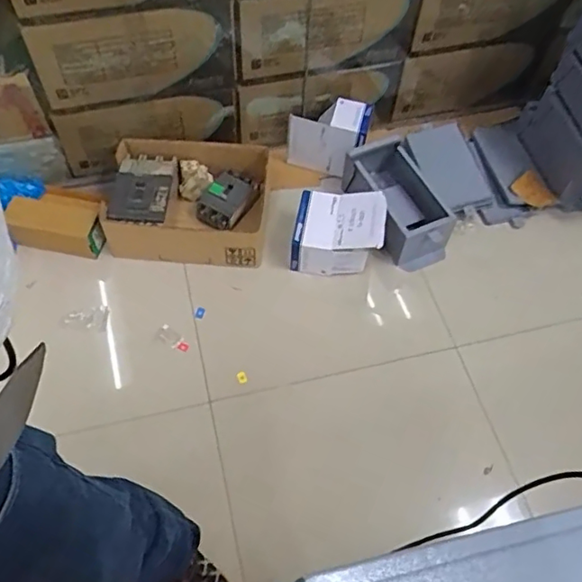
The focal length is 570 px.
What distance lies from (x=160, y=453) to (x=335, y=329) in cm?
51.2

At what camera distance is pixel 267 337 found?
4.598ft

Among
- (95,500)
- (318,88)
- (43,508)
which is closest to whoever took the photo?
(43,508)

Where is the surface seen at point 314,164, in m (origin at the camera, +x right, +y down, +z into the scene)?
(0.066, -0.348, 1.574)

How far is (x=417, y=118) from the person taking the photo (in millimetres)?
1781

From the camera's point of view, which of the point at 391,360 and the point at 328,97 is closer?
the point at 391,360

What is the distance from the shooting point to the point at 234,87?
4.838ft

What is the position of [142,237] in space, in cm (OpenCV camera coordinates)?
(-36.5, -13.2, 141.3)

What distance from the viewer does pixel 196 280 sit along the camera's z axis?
1437 mm

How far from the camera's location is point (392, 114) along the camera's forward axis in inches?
73.07

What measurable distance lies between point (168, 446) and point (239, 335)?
12.20 inches

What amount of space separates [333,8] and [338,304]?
0.728 m

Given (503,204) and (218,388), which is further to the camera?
(503,204)

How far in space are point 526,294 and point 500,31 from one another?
640 millimetres

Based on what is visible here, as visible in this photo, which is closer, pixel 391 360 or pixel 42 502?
pixel 42 502

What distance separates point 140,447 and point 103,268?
0.470m

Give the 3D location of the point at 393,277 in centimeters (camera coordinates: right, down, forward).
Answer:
(26.4, -3.6, 148.2)

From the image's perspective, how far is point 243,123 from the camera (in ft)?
5.051

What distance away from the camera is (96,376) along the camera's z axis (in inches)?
54.12

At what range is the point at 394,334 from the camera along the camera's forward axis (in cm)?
143.1

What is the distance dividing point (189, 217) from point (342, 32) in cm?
61.9

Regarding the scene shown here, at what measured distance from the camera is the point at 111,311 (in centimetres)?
141.3

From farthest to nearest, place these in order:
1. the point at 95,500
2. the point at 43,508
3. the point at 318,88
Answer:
1. the point at 318,88
2. the point at 95,500
3. the point at 43,508
